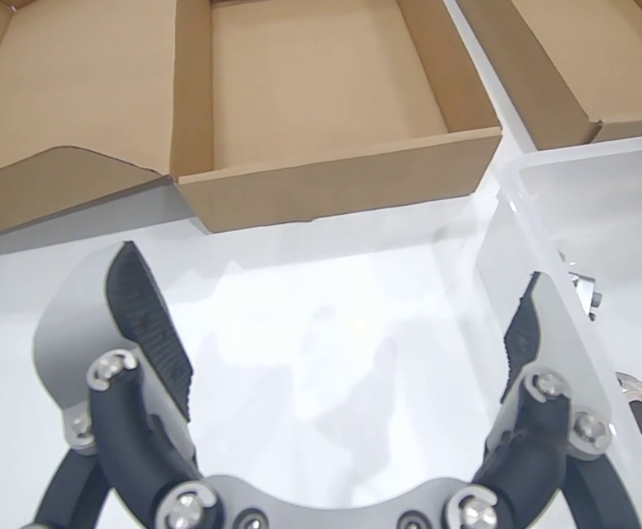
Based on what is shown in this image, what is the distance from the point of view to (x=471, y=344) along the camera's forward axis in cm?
25.8

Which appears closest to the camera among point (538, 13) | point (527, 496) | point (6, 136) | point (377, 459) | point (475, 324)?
point (527, 496)

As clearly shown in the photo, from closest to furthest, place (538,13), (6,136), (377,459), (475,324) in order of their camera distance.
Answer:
(377,459), (475,324), (6,136), (538,13)

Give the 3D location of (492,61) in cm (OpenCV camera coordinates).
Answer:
(15.9, -18.8, 36.1)

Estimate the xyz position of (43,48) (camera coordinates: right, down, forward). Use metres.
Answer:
(-0.256, -0.198, 0.337)

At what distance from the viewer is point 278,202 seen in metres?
0.272

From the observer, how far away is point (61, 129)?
28.3 centimetres

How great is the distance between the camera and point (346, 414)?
0.242 metres

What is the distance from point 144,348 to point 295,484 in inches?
6.89

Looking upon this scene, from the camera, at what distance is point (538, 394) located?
83mm

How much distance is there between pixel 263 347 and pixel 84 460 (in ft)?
0.592

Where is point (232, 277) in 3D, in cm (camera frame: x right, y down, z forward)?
(-6.3, 0.9, 28.1)

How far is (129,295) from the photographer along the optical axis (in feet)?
0.315

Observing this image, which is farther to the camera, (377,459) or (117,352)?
(377,459)

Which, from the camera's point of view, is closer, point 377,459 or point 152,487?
point 152,487

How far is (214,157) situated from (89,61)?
131mm

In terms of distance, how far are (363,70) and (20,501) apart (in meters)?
0.415

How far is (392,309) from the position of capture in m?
0.268

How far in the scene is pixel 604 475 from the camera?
0.078 meters

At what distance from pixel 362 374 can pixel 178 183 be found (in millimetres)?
166

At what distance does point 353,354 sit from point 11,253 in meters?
0.276

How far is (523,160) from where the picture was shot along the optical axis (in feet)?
0.705

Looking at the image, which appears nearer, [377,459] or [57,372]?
[57,372]
